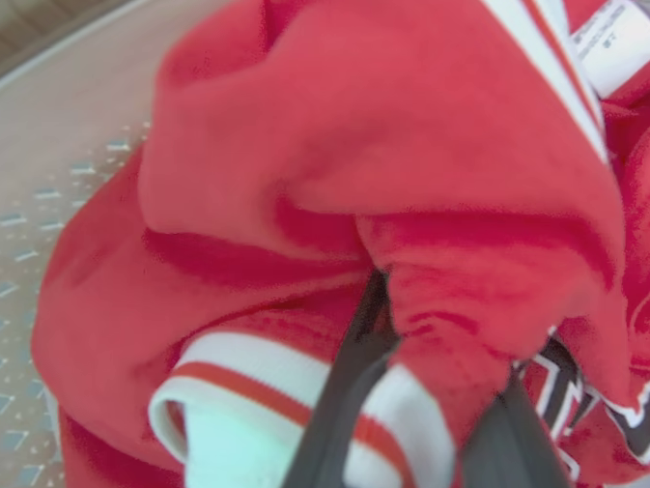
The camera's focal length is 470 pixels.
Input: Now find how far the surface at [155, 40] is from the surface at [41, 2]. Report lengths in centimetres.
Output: 2.5 centimetres.
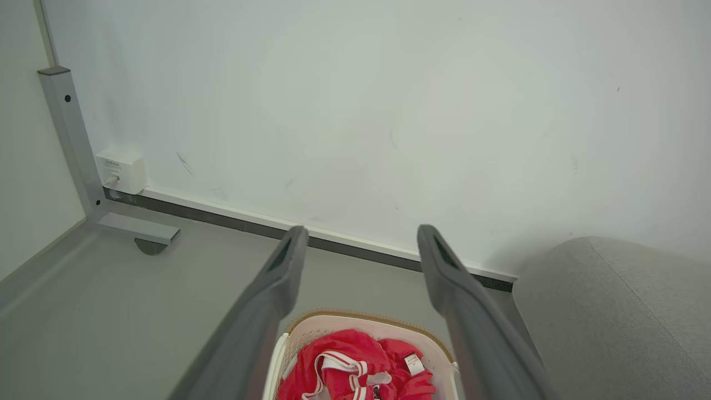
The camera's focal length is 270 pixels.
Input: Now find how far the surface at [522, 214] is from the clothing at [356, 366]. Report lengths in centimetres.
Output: 56.6 centimetres.
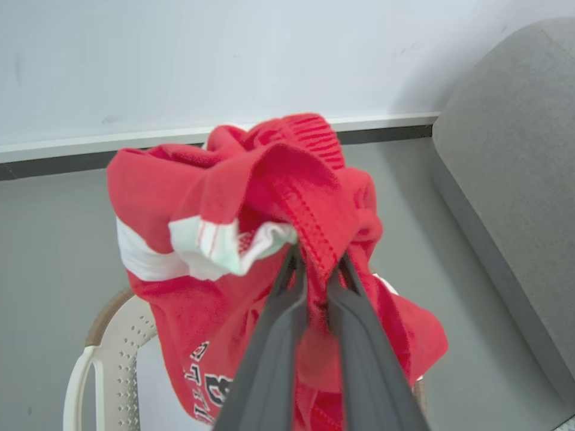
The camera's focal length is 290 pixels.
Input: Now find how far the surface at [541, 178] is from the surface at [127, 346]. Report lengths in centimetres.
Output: 52.0 centimetres.
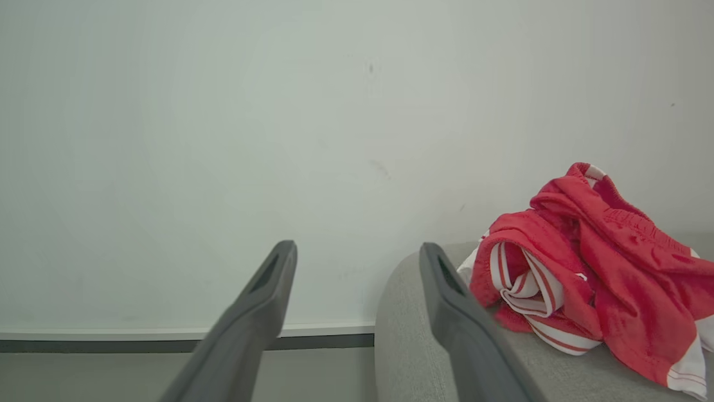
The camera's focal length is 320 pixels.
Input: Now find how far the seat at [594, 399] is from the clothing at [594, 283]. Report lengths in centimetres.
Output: 9.1 centimetres.
